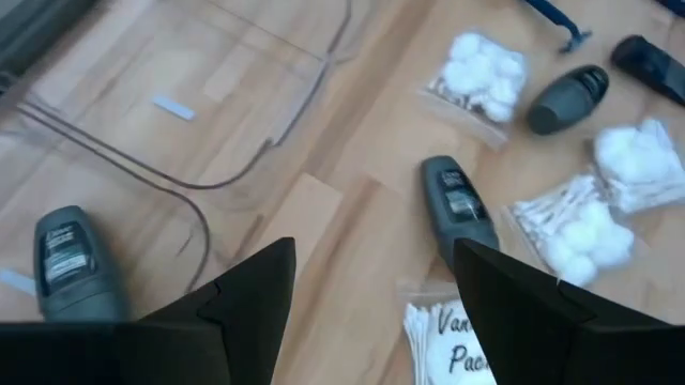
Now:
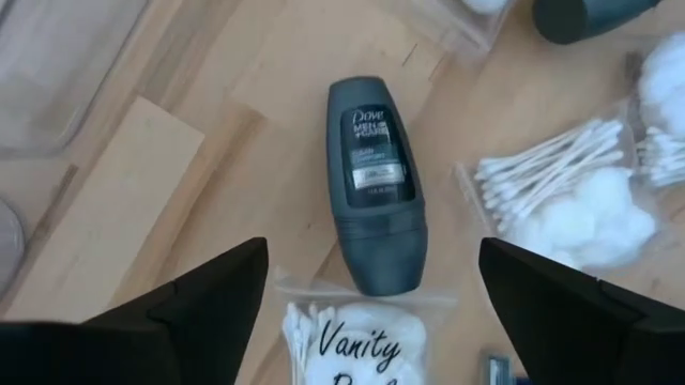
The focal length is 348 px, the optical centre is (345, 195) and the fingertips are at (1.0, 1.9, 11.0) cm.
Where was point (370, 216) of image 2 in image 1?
[464, 228]
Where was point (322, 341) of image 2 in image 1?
[440, 324]
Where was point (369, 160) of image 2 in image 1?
[457, 197]
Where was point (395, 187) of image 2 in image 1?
[475, 211]
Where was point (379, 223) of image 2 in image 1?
[469, 232]
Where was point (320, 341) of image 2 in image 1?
[438, 324]
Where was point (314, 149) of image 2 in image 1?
[412, 201]
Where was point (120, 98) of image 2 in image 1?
[292, 174]
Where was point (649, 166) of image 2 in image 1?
[617, 201]
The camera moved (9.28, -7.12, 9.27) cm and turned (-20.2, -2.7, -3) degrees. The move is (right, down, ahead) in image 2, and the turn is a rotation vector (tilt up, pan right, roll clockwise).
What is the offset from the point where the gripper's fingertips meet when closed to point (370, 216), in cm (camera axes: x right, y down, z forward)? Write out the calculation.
Match in image 1: (464, 228)
Lens distortion: small
With the camera's turn undone = (464, 228) rotated by (20.2, 2.7, 3) degrees = (488, 110)
Parallax in x = 488 - 370 = 118 px
Pixels from centre = 488 - 345 = 143 px
Depth = (focal length × move right - pixels from centre × move ahead) / parallax = (348 × 9.28 - 143 × 9.27) / 118 = (3229.44 - 1325.61) / 118 = 1903.83 / 118 = 16.1 cm
Right of the camera = (x - centre x) × depth / focal length = (370 - 345) × 16.1 / 348 = 1.2 cm
Down from the camera = (y - centre y) × depth / focal length = (216 - 195) × 16.1 / 348 = 1.0 cm
From the fingertips = (right, down, depth) - fingertips = (1.2, 1.0, 16.1) - (1.0, 1.9, 11.0) = (0.2, -0.9, 5.1) cm
Between the fingers? no
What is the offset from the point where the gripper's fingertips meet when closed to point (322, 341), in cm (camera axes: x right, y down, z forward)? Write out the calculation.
Match in image 1: (440, 324)
Lens distortion: small
With the camera's turn undone = (440, 324) rotated by (20.2, 2.7, 3) degrees = (448, 202)
Parallax in y = 202 - 341 = -139 px
Pixels from centre = 202 - 195 = 7 px
Depth = (focal length × move down - pixels from centre × move ahead) / parallax = (348 × (-7.12) - 7 × 9.27) / (-139) = (-2477.76 - 64.89) / (-139) = -2542.65 / (-139) = 18.3 cm
Right of the camera = (x - centre x) × depth / focal length = (322 - 345) × 18.3 / 348 = -1.2 cm
Down from the camera = (y - centre y) × depth / focal length = (341 - 195) × 18.3 / 348 = 7.7 cm
From the fingertips = (right, down, depth) - fingertips = (-1.2, 7.7, 18.3) - (1.0, 1.9, 11.0) = (-2.2, 5.8, 7.3) cm
Between the fingers? no
